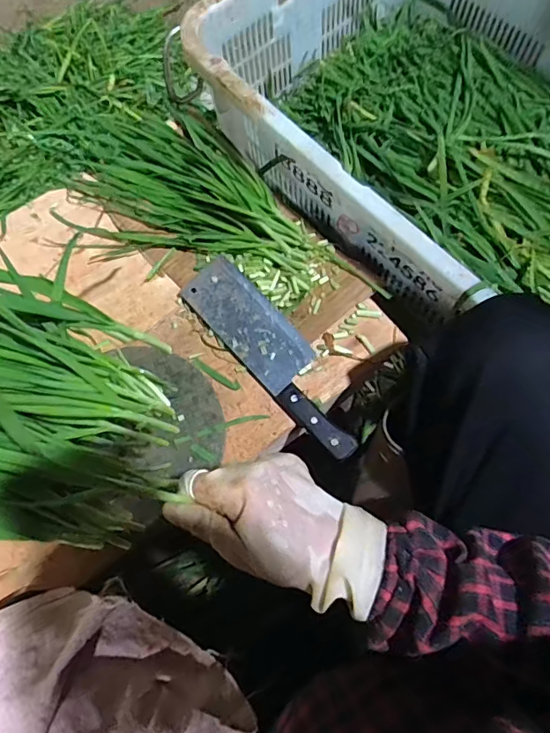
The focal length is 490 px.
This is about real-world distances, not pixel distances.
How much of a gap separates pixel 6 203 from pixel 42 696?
0.635 meters

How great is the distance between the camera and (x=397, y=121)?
2.184ft

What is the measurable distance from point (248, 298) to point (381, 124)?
310 millimetres

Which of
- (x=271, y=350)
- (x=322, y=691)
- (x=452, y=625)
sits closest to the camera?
(x=452, y=625)

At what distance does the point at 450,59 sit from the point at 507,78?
84 millimetres

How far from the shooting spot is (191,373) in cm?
55.7

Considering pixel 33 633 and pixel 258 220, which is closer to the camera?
pixel 33 633

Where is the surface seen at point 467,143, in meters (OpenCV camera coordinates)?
(0.242, -0.281, 0.615)

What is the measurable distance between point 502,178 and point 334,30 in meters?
0.418

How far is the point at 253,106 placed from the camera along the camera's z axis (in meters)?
0.561

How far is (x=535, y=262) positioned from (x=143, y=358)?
442 millimetres

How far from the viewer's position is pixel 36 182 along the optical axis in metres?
0.757

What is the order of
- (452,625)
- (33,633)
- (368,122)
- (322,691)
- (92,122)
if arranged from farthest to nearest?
1. (92,122)
2. (368,122)
3. (33,633)
4. (322,691)
5. (452,625)

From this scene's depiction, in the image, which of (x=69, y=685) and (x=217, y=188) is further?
(x=217, y=188)

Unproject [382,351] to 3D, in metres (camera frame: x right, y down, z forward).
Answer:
(0.123, -0.017, 0.563)

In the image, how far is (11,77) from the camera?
32.84 inches

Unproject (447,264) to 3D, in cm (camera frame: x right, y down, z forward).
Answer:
(17.1, -10.1, 48.5)

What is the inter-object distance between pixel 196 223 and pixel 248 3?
313mm

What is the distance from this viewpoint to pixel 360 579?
1.029ft

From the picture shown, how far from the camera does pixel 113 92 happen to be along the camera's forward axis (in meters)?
0.911

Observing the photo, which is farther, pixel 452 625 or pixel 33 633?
pixel 33 633

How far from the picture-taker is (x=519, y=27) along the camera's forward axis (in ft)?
2.238

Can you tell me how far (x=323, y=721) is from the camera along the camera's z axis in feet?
1.088
